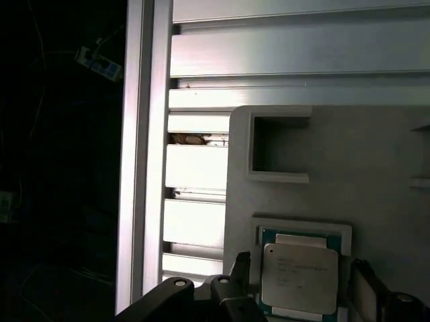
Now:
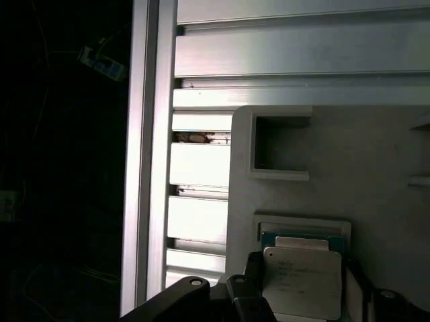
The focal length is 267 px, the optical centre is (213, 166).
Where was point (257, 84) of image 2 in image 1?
[255, 84]
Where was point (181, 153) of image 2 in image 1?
[177, 155]
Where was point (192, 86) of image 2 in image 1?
[188, 86]
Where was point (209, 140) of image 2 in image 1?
[206, 142]
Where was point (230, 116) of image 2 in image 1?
[227, 117]
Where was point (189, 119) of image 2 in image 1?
[186, 120]
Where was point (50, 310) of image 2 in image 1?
[47, 312]
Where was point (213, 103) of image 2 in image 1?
[210, 104]
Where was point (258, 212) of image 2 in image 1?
[256, 215]
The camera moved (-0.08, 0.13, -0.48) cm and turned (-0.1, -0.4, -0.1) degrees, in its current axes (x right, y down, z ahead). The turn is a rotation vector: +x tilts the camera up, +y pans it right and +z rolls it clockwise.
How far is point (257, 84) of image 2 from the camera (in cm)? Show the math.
In image 1: (255, 84)
Lens distortion: small
Corrected for the turn = (255, 84) rotated by (0.1, 0.4, 0.1) degrees = (257, 83)
Shift in y = 83 - 84 = -1 px, too small to triangulate
Depth by eye ≈ 18.5 cm
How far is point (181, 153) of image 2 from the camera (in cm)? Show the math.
In image 1: (177, 155)
Lens distortion: small
Corrected for the turn = (177, 155) rotated by (0.1, 0.4, 0.1) degrees = (179, 154)
Shift in x = 179 - 181 = -2 px, too small to triangulate
Depth by eye ≈ 19.8 cm
